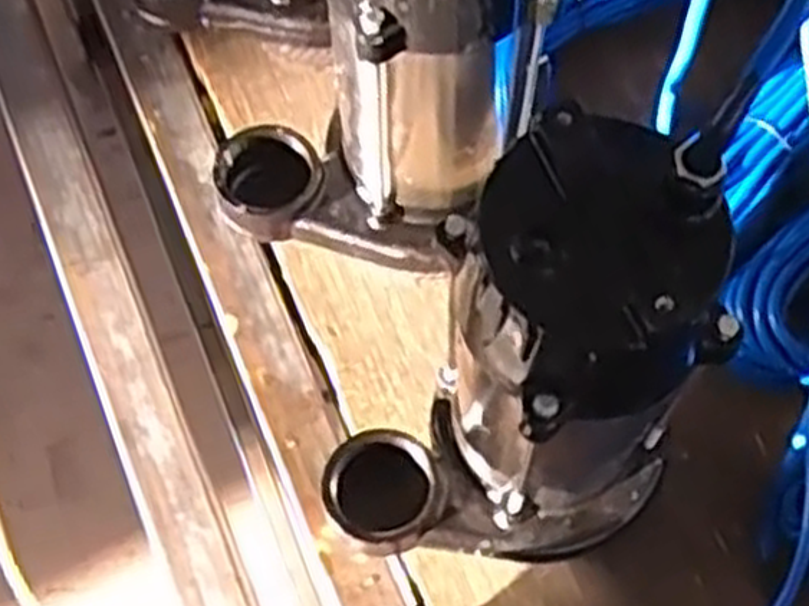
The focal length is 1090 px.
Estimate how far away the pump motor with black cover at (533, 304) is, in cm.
44.1
